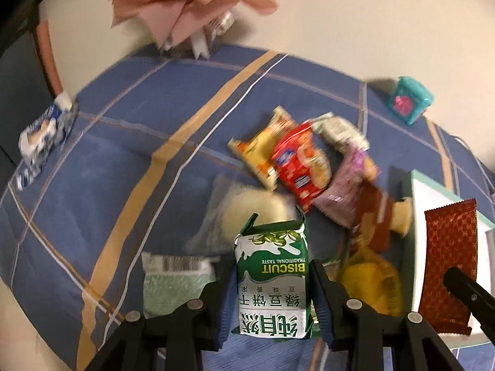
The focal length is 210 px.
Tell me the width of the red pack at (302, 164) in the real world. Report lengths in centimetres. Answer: 5.2 cm
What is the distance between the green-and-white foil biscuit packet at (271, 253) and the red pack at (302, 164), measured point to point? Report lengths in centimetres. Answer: 12.2 cm
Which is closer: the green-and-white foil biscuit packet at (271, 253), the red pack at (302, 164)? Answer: The green-and-white foil biscuit packet
